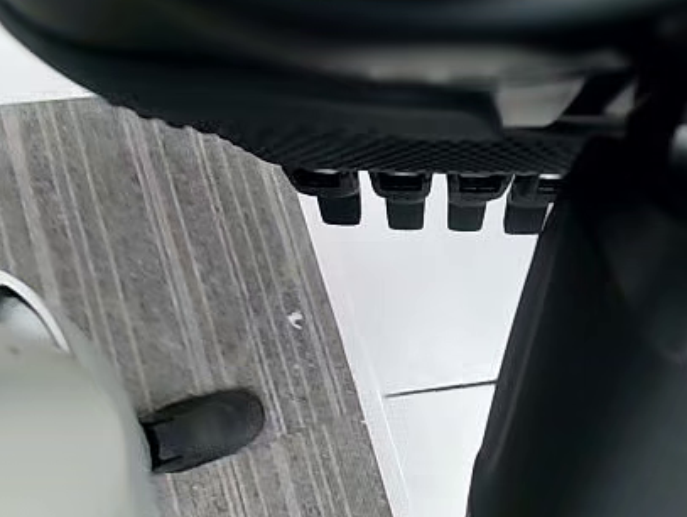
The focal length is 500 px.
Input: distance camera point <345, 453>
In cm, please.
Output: roughly 59.2cm
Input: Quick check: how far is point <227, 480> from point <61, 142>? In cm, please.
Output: roughly 40.5cm
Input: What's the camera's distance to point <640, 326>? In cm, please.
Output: roughly 4.1cm
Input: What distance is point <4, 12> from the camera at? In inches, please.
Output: roughly 2.5in
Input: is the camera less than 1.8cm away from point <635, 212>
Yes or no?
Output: no
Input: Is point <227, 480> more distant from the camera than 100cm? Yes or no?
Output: no
